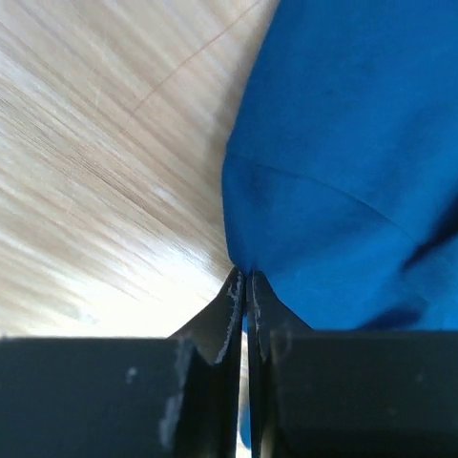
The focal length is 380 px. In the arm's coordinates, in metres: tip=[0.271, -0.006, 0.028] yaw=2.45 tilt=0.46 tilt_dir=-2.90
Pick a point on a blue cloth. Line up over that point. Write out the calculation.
Blue cloth: pixel (391, 172)
Where the gripper would land: (241, 264)
Offset right in the image ≈ 0.064 m
Offset up in the image ≈ 0.035 m
Image right, in the arm's axes = (cos(yaw), sin(yaw)) = (cos(2.45), sin(2.45)) = (-0.770, 0.638)
Image up, in the arm's axes = (-sin(yaw), cos(yaw)) = (-0.638, -0.770)
Move = offset right × image right + offset up × image up = 0.064 × (-0.770, 0.638) + 0.035 × (-0.638, -0.770) = (-0.072, 0.014) m
New position = tip + move = (0.271, -0.006) + (-0.072, 0.014) = (0.199, 0.008) m
Distance to move = √((-0.072)² + 0.014²) = 0.073 m
Already lined up (within 0.02 m)? 0.073 ≥ 0.02, so no
